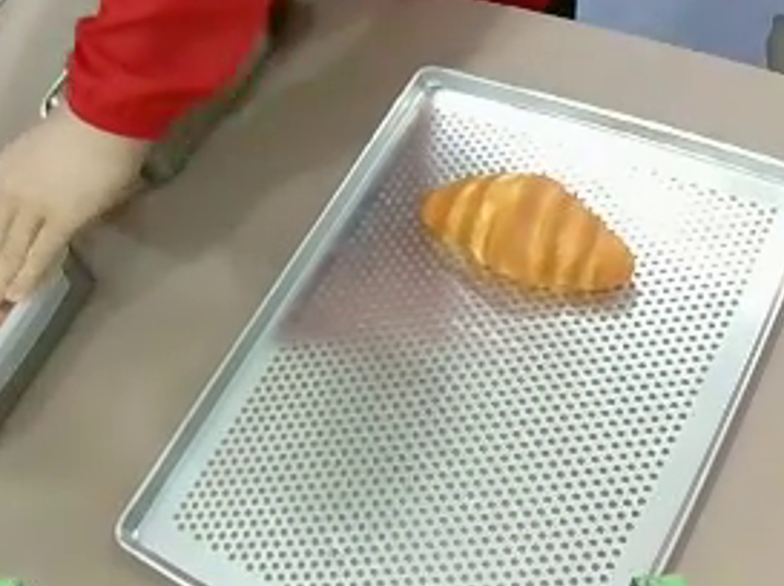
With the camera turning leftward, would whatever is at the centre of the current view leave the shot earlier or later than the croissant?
later
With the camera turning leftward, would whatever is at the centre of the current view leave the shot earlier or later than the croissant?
later
